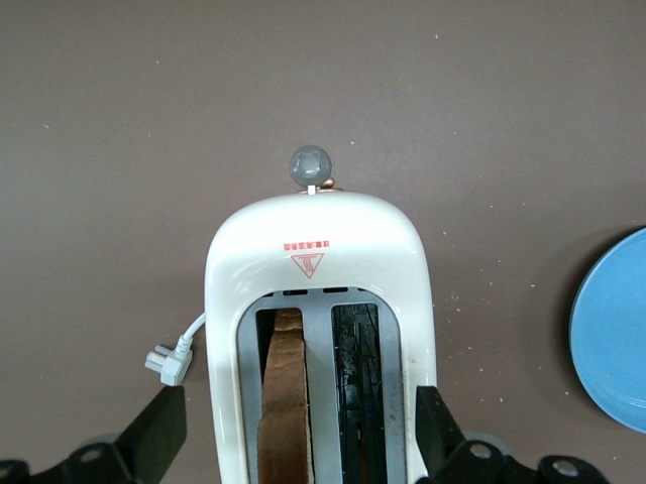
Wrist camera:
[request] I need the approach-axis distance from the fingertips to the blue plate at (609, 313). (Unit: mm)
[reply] Roughly 196 mm
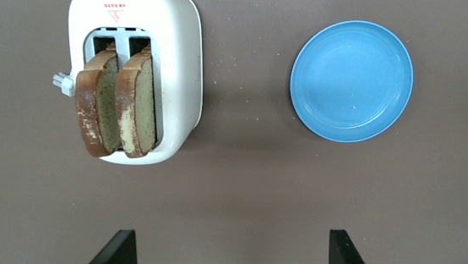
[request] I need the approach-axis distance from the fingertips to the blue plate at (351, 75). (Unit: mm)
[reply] Roughly 390 mm
